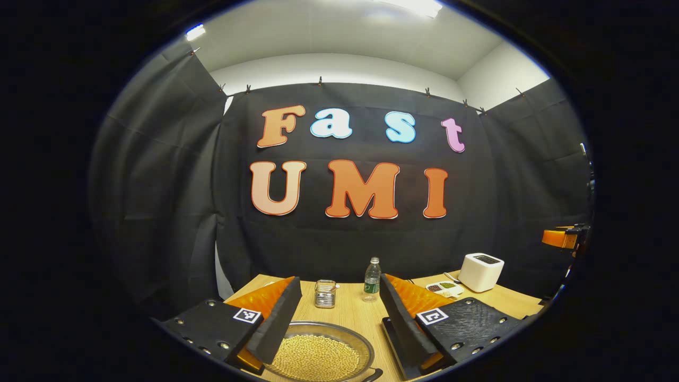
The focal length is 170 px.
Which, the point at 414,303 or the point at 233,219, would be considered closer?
the point at 414,303

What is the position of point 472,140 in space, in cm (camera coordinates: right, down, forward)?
(90.6, -41.6, 82.9)

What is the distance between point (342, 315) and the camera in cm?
45.4

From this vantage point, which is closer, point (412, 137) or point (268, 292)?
point (268, 292)

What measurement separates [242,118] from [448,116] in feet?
4.351

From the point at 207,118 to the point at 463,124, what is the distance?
1.672 metres

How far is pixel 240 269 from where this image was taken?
818 millimetres

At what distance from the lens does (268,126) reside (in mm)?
843

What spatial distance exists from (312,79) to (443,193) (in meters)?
1.177

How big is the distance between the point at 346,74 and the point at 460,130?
0.886m

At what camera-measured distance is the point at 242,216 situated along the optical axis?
0.855 m

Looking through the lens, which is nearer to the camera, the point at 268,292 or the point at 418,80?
the point at 268,292

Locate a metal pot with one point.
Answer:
(318,356)

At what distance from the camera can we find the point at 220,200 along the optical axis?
31.70 inches

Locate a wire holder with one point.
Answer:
[325,293]

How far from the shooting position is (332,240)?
850mm

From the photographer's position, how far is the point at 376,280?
1.815ft

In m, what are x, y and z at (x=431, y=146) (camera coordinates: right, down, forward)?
(0.529, -0.314, 0.836)

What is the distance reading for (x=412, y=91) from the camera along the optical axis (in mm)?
831

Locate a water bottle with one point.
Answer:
(372, 279)
